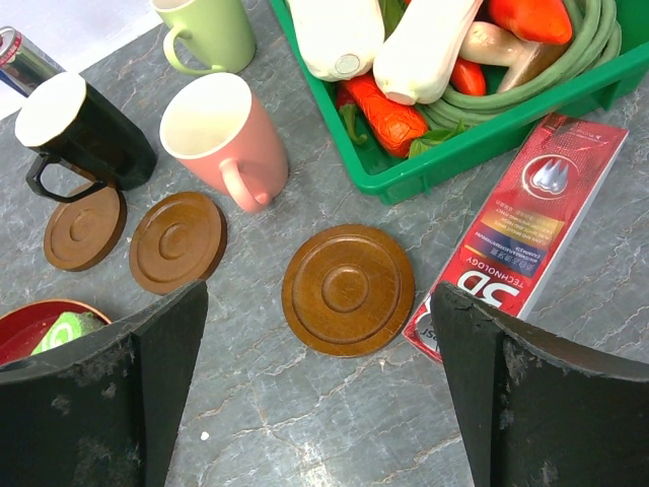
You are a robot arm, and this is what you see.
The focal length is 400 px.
Q: To slide the pale green mug to the nearest side edge of the photo, which way should it move, left or right?
A. right
B. left
A: B. left
Q: Turning the camera which way, right or left, would fail to move the pale green mug toward the centre of the frame?
A. right
B. left
A: A. right
Q: For a narrow frame that holds only half the photo, right or left, which half should go in so the red toothpaste box near x=503, y=261 is included?
A. right
B. left
A: A. right
